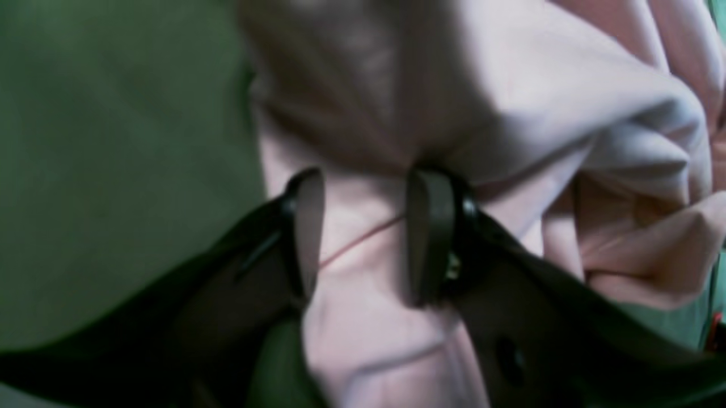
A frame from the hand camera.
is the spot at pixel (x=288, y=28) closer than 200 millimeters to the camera yes
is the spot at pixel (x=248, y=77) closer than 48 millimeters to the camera no
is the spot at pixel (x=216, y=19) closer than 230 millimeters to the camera yes
